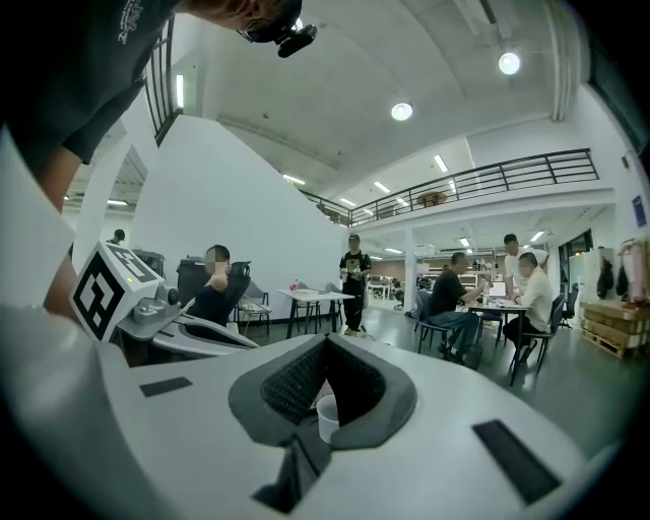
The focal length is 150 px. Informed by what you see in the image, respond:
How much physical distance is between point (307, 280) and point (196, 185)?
2.47 metres

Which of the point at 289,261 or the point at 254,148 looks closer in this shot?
the point at 289,261

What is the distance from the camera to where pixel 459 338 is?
126.3 cm

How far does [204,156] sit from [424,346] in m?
4.35

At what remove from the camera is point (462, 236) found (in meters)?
3.71

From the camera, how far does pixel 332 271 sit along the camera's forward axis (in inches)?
131.37

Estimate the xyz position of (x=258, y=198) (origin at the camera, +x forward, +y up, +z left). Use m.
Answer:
(2.385, 1.026, 1.164)

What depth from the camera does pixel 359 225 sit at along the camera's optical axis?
503.2 cm

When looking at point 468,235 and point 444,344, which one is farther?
point 468,235

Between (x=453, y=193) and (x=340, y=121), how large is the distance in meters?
3.96

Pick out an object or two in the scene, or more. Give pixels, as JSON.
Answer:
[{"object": "cup", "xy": [327, 415]}]

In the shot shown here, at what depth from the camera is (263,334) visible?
2.02 meters

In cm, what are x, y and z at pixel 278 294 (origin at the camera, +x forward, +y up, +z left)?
(256.2, -60.3, 83.8)

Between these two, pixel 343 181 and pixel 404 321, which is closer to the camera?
pixel 404 321

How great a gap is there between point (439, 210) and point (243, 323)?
14.870ft

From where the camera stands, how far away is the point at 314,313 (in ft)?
9.60

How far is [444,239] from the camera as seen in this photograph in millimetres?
4210

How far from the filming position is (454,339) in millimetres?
1331
